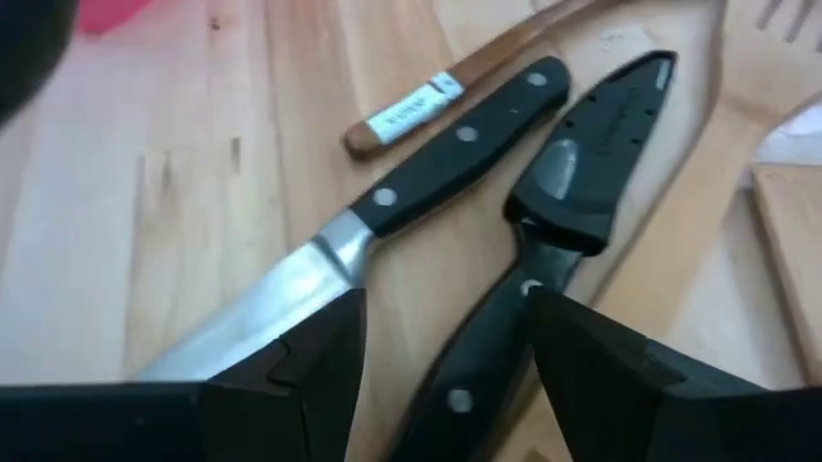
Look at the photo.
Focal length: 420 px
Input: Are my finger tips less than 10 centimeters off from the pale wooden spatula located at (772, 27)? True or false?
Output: false
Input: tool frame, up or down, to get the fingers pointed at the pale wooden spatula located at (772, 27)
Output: up
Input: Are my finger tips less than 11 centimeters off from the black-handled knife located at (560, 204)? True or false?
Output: true
